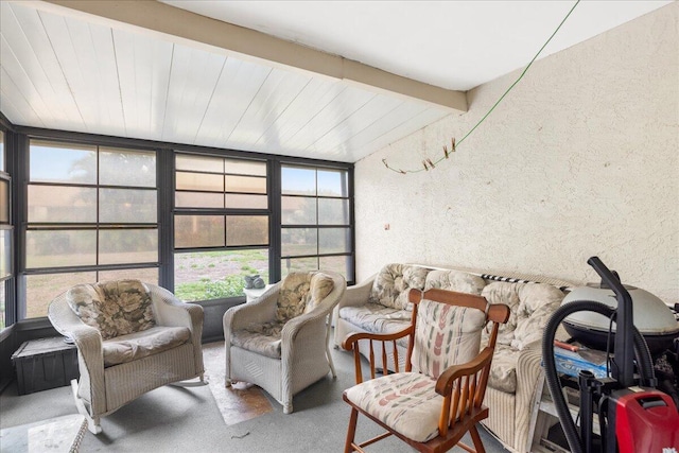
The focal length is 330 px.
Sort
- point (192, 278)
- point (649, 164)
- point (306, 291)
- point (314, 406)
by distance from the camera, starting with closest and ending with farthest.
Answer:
point (649, 164), point (314, 406), point (306, 291), point (192, 278)

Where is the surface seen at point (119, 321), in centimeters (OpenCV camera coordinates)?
(-178, 77, 263)

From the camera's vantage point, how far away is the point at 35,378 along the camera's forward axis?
2.55m

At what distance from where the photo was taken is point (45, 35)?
169 cm

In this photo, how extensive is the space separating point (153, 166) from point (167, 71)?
1.77 meters

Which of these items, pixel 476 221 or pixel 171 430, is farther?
pixel 476 221

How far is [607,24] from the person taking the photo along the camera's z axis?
196cm

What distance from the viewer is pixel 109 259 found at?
3.32m

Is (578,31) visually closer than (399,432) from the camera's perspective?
No

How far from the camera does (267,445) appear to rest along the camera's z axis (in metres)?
1.91

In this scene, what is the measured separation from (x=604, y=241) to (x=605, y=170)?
46cm

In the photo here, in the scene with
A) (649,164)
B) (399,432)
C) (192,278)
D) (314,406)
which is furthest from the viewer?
(192,278)

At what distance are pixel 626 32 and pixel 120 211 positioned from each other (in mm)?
4346

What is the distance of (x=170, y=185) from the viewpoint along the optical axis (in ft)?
11.8

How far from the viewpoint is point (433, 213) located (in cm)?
339

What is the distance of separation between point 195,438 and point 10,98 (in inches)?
107

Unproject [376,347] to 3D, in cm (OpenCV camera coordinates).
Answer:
(32, 105, 283)

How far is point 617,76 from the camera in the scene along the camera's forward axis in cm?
200

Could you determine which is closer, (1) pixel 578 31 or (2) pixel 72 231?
(1) pixel 578 31

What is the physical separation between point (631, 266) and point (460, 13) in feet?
5.90

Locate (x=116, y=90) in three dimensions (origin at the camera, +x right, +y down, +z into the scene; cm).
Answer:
(-157, -96, 230)

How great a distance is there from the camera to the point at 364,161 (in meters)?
4.46

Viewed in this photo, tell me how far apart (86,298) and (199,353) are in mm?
967
